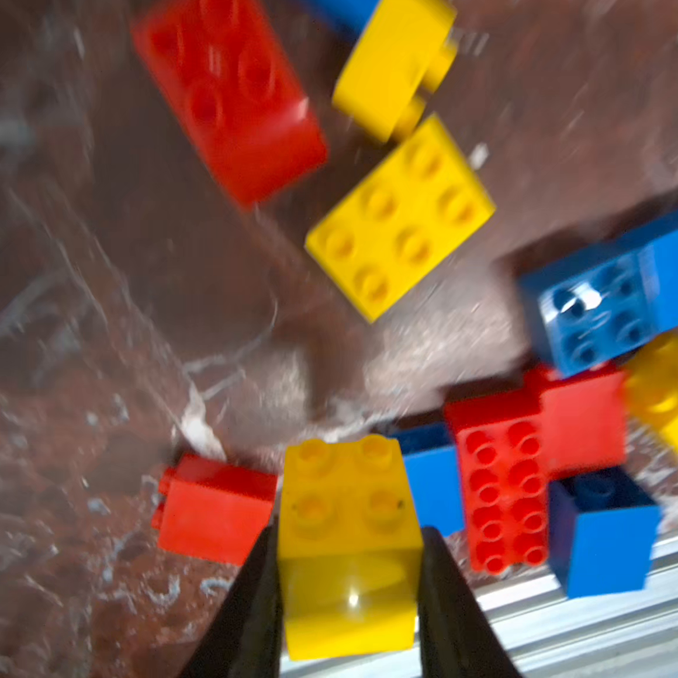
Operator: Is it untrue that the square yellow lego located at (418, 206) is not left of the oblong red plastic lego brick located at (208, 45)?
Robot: no
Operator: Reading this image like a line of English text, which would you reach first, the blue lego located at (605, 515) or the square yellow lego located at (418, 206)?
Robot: the square yellow lego
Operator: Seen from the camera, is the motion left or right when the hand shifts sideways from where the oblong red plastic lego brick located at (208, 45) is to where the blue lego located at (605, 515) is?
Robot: right
